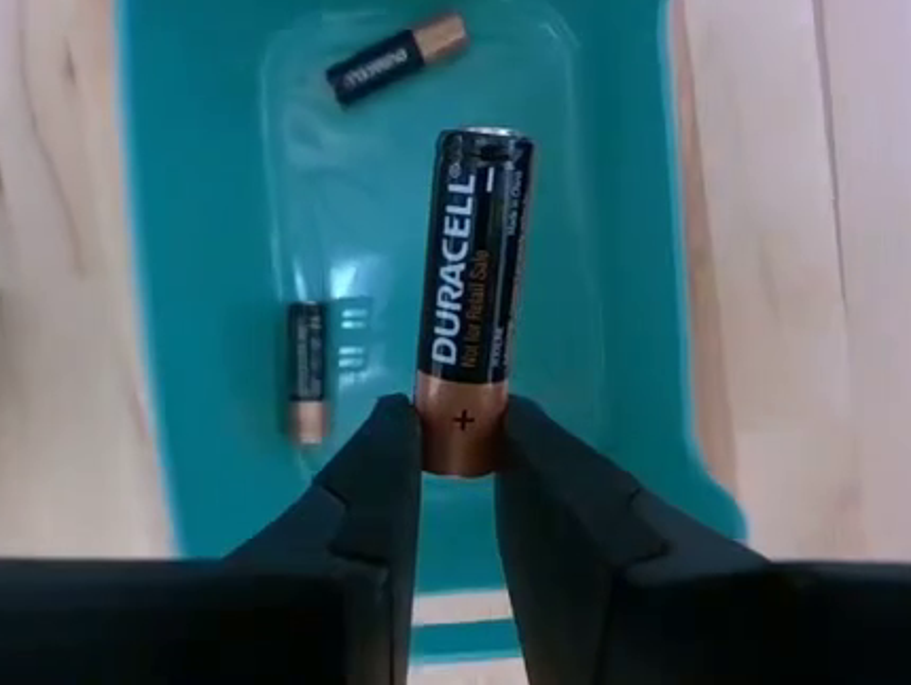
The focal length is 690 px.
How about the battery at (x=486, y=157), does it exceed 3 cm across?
no
